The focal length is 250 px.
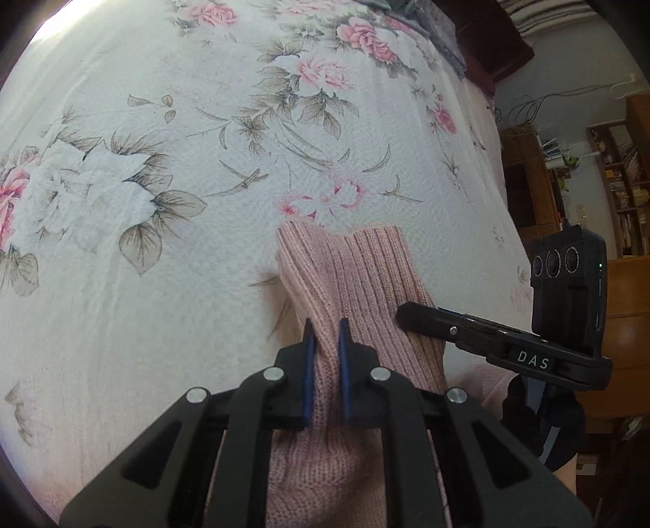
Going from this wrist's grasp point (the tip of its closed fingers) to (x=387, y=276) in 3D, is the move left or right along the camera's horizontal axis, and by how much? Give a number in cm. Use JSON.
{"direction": "right", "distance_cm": 4.2}

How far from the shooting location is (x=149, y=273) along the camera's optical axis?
0.115 m

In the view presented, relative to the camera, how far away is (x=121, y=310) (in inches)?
3.85

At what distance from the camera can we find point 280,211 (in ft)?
0.685

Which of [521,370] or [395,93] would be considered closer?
[521,370]

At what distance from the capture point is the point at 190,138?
17.5 centimetres

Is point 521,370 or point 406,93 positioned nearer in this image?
point 521,370

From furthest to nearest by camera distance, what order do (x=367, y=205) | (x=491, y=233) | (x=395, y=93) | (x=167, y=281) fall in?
(x=491, y=233)
(x=395, y=93)
(x=367, y=205)
(x=167, y=281)

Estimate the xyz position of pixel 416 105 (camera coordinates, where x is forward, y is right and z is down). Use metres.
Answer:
(0.381, 0.170, -0.307)

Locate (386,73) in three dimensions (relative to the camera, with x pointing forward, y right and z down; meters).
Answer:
(0.352, 0.111, -0.360)

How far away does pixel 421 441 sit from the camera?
5.2 cm

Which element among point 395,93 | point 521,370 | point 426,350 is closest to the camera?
point 521,370

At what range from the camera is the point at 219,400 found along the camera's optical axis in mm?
75

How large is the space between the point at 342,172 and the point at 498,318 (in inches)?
13.15

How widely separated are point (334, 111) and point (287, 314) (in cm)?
26.8

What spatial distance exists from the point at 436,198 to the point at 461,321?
0.840ft

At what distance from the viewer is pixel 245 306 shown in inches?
5.92

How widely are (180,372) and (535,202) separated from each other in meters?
2.179

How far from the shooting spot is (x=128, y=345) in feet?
0.309

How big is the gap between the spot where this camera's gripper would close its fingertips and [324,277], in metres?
0.030

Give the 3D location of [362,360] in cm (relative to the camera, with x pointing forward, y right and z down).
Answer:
(9.3, 1.4, 3.7)

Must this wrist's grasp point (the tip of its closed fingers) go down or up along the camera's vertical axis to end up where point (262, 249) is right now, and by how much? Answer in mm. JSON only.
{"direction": "up", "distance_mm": 48}

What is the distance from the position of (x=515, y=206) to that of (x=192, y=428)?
2249 millimetres

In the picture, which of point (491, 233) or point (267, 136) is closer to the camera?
point (267, 136)

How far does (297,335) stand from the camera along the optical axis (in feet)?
0.525

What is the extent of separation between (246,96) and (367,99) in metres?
0.190

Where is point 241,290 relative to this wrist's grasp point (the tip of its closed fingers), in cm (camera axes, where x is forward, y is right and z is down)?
(2.3, -5.4, -2.0)
